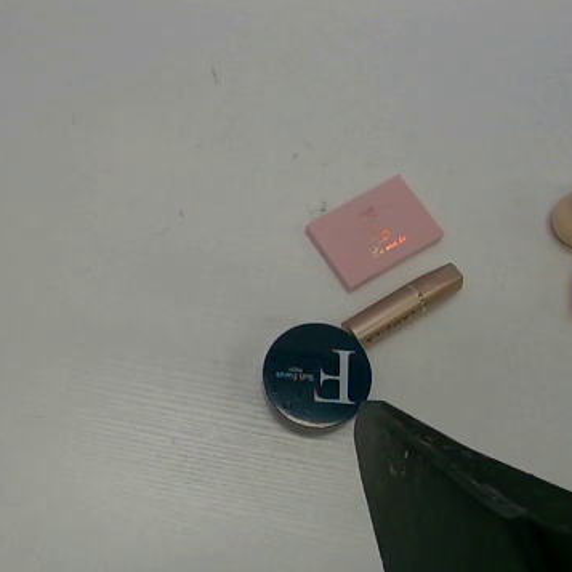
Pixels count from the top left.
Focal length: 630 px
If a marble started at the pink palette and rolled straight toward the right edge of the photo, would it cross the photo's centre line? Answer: No.
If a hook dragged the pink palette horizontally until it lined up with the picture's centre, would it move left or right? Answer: Left.
